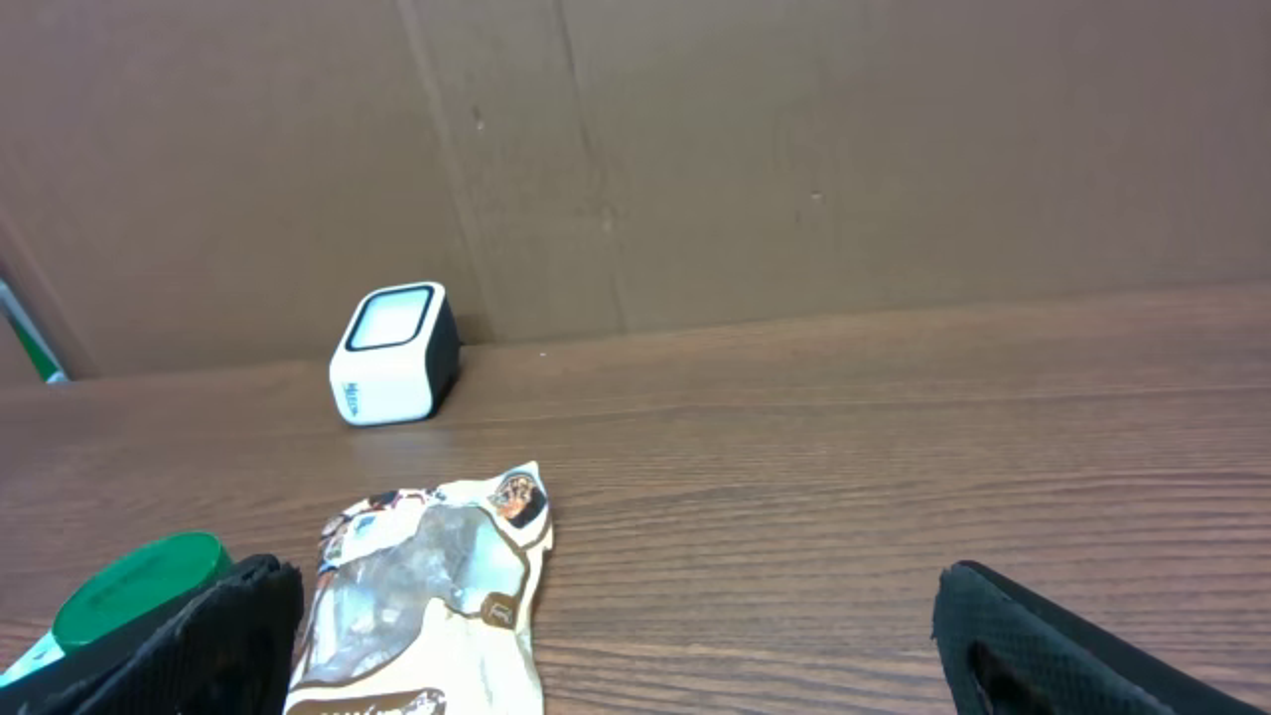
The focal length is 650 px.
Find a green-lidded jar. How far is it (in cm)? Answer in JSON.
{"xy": [179, 563], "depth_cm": 29.4}
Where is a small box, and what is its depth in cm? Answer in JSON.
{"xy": [394, 360], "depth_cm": 54.6}
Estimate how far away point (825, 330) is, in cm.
58.0
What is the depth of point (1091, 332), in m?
0.493
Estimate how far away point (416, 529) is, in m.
0.371
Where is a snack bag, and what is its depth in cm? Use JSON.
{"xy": [429, 572], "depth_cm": 34.2}
